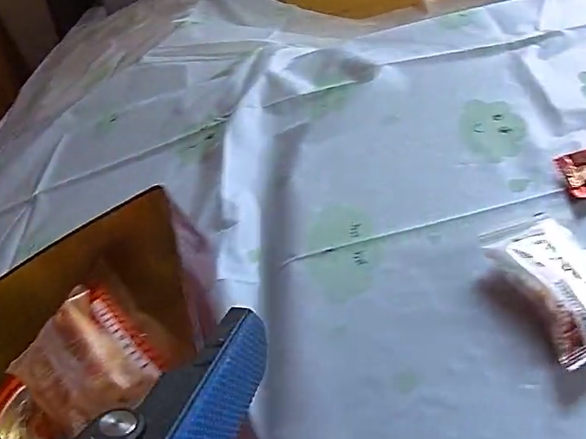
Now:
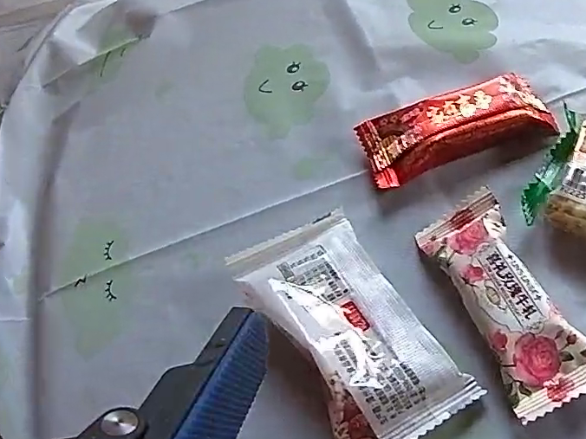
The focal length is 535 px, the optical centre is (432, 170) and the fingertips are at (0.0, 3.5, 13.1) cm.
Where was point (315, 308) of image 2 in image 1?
[544, 265]
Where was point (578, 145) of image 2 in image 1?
out of view
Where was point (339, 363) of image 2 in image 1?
[564, 295]
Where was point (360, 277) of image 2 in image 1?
[569, 250]
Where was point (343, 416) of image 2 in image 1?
[566, 328]
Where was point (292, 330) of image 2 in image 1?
[529, 277]
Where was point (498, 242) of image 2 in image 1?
out of view
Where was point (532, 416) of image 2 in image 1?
out of view
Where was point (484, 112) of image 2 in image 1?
out of view
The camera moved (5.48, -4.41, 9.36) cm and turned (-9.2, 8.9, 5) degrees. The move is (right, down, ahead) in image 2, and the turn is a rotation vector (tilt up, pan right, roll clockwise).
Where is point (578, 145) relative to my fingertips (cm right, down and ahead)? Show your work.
Match in image 1: out of view, so can't triangulate
Depth: about 19.8 cm
Right of the camera: about 5.6 cm
Down from the camera: about -1.0 cm
From the fingertips = (right, down, depth) - fingertips = (5.6, -1.0, 19.8) - (0.0, 3.5, 13.1) = (5.6, -4.5, 6.7) cm
Would the fingertips close on that exact spot? no
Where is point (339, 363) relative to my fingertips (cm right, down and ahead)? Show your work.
Match in image 1: (564, 295)
Lens distortion: large, but it mostly cancels out here
Without the rotation = (564, 295) rotated by (9.2, -8.9, -5) degrees = (483, 197)
Shift in y = 197 - 363 = -166 px
Pixels from centre = 197 - 170 = 27 px
Depth = (focal length * move down - pixels from centre * move ahead) / shift = (535 * (-4.41) - 27 * 9.36) / (-166) = (-2359.35 - 252.72) / (-166) = -2612.07 / (-166) = 15.7 cm
Right of the camera: about -2.9 cm
Down from the camera: about 6.0 cm
From the fingertips = (right, down, depth) - fingertips = (-2.9, 6.0, 15.7) - (0.0, 3.5, 13.1) = (-2.9, 2.5, 2.6) cm
Would the fingertips close on that exact spot? no
